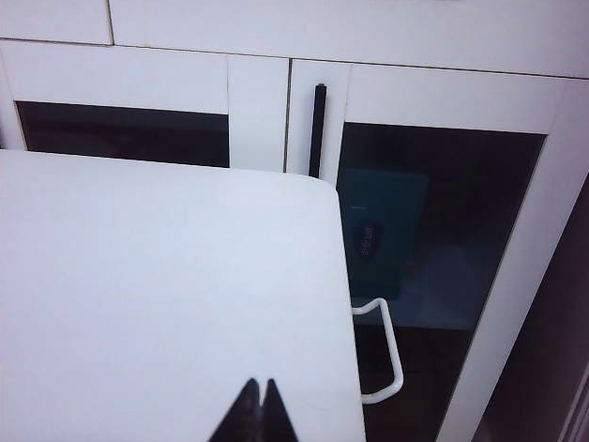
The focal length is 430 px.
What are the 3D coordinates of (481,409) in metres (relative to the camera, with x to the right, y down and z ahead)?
(0.354, 0.357, 0.810)

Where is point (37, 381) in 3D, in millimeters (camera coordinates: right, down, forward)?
(-139, 87, 233)

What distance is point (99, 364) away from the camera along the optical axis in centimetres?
24.6

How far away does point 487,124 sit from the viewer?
1.736 feet

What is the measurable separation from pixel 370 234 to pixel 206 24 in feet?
1.195

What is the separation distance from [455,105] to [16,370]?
1.637ft

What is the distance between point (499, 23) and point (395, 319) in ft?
1.589

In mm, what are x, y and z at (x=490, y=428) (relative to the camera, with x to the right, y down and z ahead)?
(390, 412, 849)

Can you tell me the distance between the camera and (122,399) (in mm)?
227

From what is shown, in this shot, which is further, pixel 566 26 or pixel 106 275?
pixel 566 26

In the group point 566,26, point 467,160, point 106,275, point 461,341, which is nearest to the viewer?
point 106,275

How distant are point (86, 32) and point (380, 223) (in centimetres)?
44.9

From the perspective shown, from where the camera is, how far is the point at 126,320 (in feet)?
0.908

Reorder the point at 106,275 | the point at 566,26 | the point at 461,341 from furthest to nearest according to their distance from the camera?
1. the point at 461,341
2. the point at 566,26
3. the point at 106,275

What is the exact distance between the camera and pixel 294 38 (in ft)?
1.569

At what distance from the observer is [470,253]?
2.188 ft

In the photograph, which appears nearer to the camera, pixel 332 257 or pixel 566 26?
pixel 332 257

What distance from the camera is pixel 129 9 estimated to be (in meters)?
0.466

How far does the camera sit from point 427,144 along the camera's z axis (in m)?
0.555

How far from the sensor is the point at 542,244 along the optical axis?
61.7 cm

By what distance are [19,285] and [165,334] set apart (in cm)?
11.8

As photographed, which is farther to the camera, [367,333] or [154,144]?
[367,333]

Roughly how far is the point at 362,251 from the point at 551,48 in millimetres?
359
